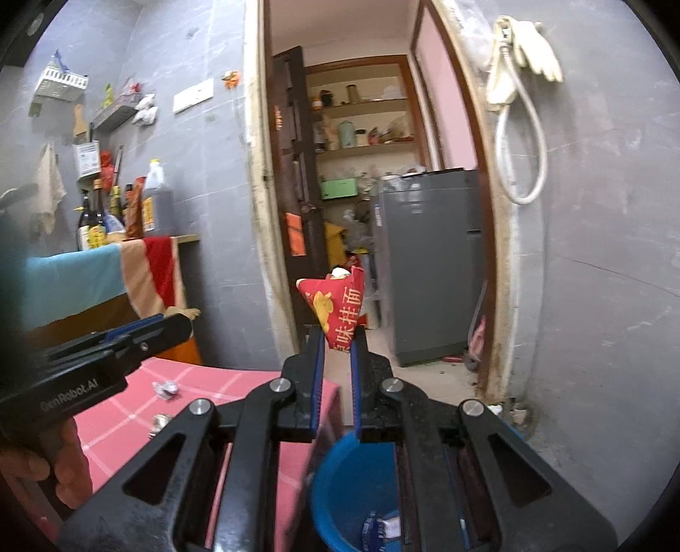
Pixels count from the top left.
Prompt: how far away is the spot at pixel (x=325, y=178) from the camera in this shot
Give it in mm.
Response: 1932 millimeters or so.

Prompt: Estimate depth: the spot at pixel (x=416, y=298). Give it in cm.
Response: 107.4 centimeters from the camera.

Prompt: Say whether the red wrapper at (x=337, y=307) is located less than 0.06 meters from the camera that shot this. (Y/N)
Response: N

